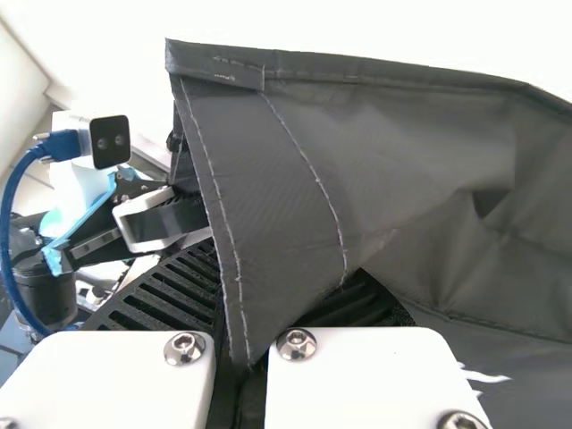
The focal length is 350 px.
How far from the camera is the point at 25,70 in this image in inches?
94.23

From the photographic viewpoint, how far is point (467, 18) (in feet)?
1.554

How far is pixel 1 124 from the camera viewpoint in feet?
8.024

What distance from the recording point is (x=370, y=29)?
587mm
